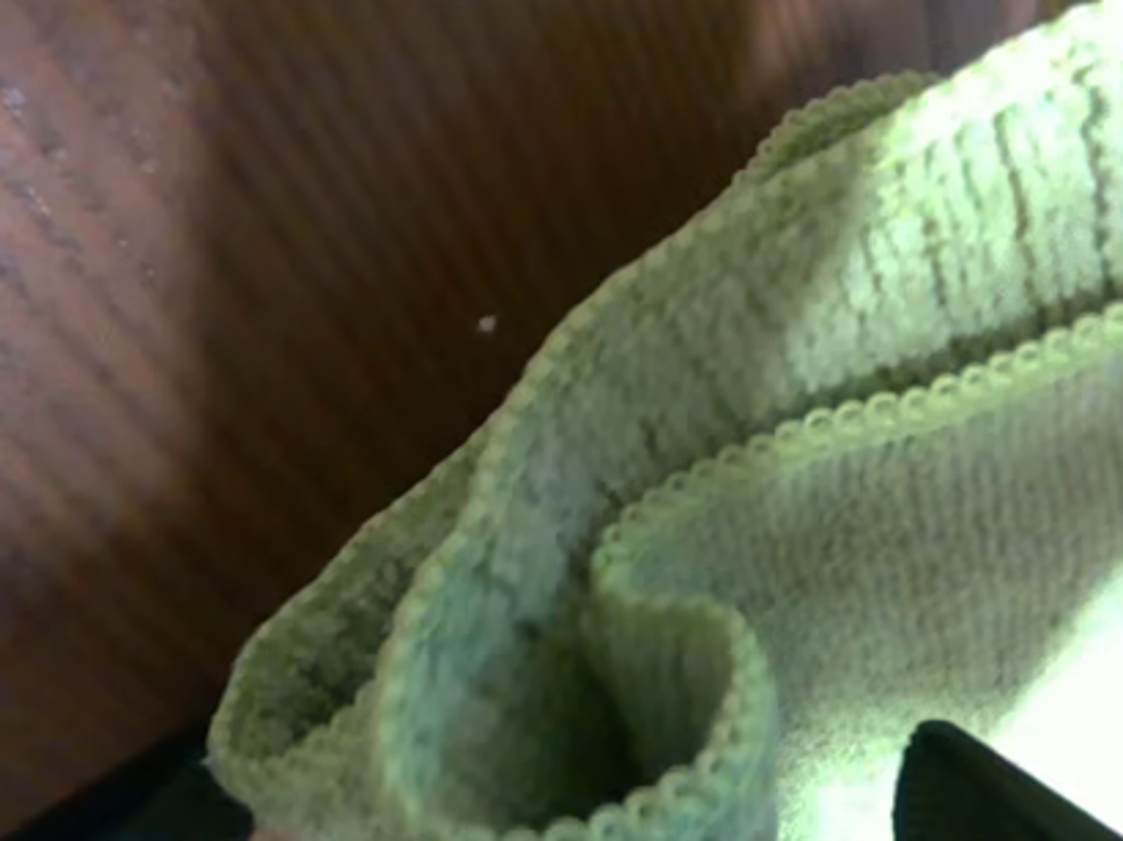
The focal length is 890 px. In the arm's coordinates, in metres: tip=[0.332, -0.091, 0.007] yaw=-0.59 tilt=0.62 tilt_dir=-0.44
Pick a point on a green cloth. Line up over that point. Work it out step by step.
Green cloth: pixel (949, 456)
Where the gripper would land: (457, 666)
Error right in the picture: about 0.032 m
Error up in the picture: about 0.036 m
Picture right, in the arm's axes = (cos(yaw), sin(yaw)) = (cos(-0.59), sin(-0.59)) = (0.831, -0.556)
Picture up, in the arm's axes = (-sin(yaw), cos(yaw)) = (0.556, 0.831)
Move = error right * picture right + error up * picture up = 0.032 * (0.831, -0.556) + 0.036 * (0.556, 0.831) = (0.047, 0.012) m
Goal = tip + move = (0.332, -0.091) + (0.047, 0.012) = (0.379, -0.079) m
Length of the move = sqrt(0.047^2 + 0.012^2) = 0.049 m
Lined up before moving (within 0.02 m)? 0.049 >= 0.02, so no
